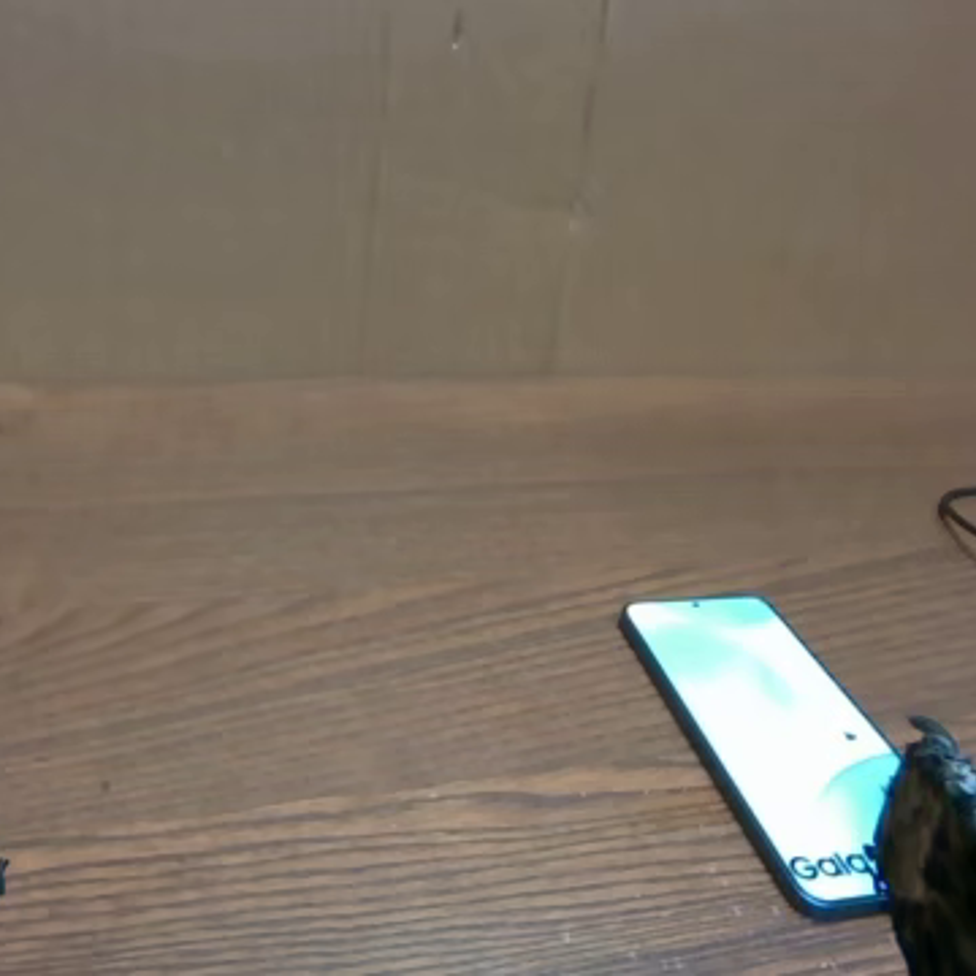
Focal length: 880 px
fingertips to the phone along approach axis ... 0.183 metres
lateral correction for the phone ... Right 0.151 metres
